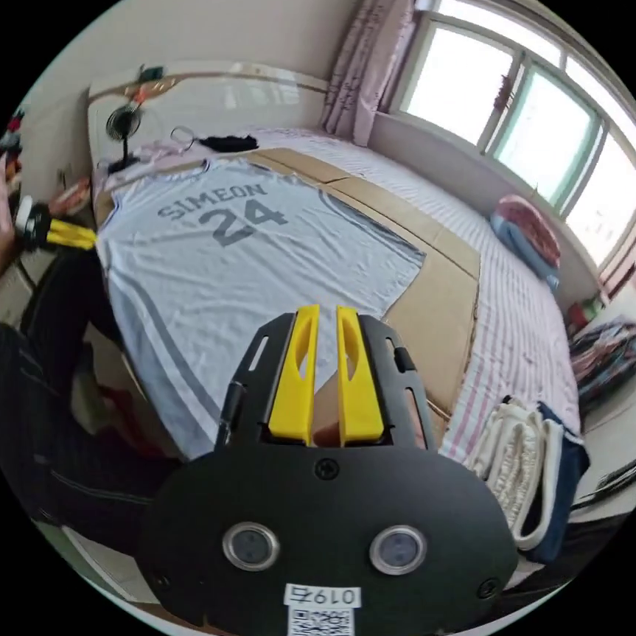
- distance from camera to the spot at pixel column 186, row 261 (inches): 15.3
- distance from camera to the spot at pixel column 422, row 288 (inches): 20.3
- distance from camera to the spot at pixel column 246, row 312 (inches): 13.9
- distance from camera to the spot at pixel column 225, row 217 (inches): 19.8
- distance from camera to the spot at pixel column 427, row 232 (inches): 29.2
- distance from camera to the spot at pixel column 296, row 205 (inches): 24.2
